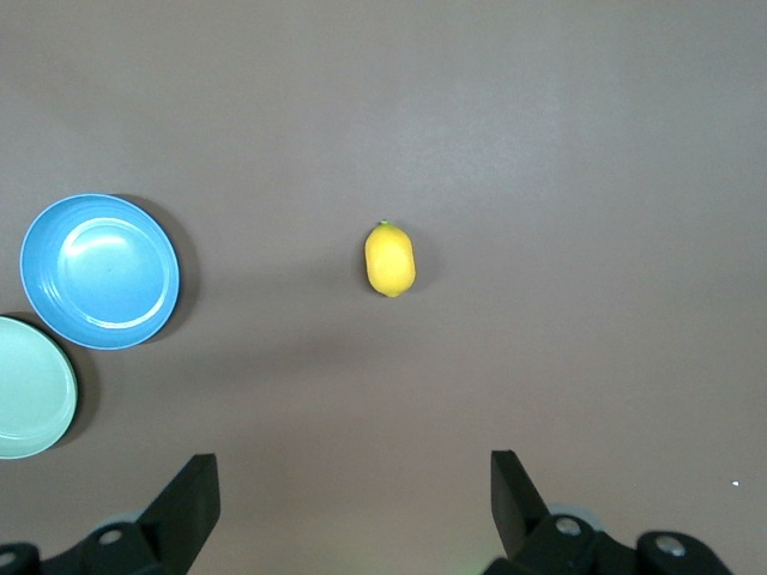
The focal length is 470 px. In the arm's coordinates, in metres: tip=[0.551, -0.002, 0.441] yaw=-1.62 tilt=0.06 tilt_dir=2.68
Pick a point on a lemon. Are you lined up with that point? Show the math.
Lemon: at (390, 260)
Spot straight below the gripper: (381, 283)
Error right in the image ≈ 0.010 m
Error up in the image ≈ 0.028 m
Image right, in the arm's axes = (cos(yaw), sin(yaw)) = (cos(-1.62), sin(-1.62)) = (-0.049, -0.999)
Image up, in the arm's axes = (-sin(yaw), cos(yaw)) = (0.999, -0.049)
Move = error right × image right + error up × image up = 0.010 × (-0.049, -0.999) + 0.028 × (0.999, -0.049) = (0.027, -0.011) m
Target = tip + move = (0.551, -0.002) + (0.027, -0.011) = (0.578, -0.013) m
Length of the move = √(0.027² + (-0.011)²) = 0.029 m
Lined up (within 0.02 m)? 0.029 ≥ 0.02, so no
